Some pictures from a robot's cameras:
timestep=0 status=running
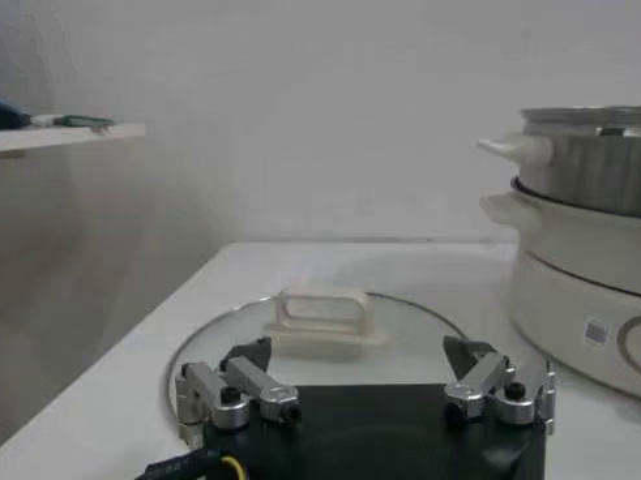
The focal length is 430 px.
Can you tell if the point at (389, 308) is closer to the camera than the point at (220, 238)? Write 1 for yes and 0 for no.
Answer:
1
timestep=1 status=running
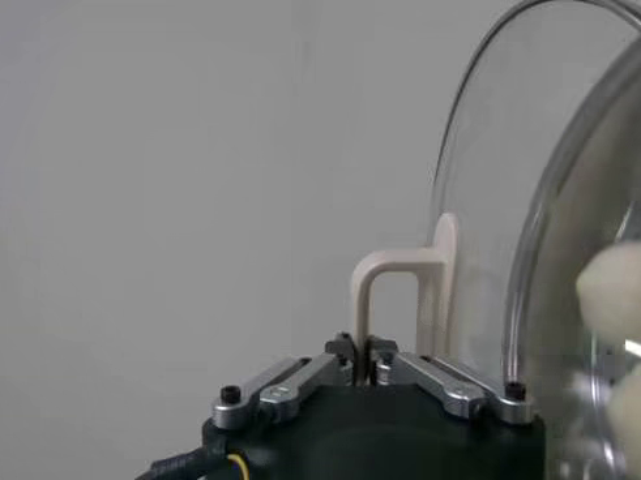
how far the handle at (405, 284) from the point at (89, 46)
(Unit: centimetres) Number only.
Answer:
50.6
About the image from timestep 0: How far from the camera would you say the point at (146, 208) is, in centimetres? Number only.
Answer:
79.8
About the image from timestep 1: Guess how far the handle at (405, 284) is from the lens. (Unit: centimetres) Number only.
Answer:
53.5
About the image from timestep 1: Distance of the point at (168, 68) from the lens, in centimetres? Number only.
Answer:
54.7
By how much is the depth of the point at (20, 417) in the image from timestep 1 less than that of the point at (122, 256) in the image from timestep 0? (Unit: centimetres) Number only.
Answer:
19.7
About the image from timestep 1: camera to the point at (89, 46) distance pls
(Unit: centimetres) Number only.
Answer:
56.2
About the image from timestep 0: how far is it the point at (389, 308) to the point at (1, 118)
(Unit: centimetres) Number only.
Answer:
48.0
